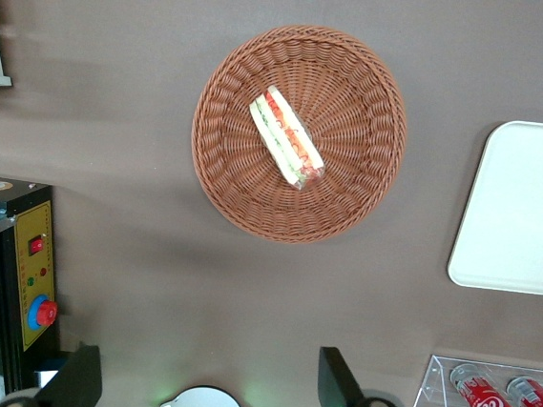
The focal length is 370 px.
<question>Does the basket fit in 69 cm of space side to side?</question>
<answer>Yes</answer>
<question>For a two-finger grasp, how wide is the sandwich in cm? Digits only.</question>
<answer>5.1</answer>
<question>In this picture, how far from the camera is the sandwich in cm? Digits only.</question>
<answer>47.2</answer>
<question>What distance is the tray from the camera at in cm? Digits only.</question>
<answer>57.6</answer>
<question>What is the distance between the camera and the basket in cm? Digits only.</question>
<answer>53.1</answer>
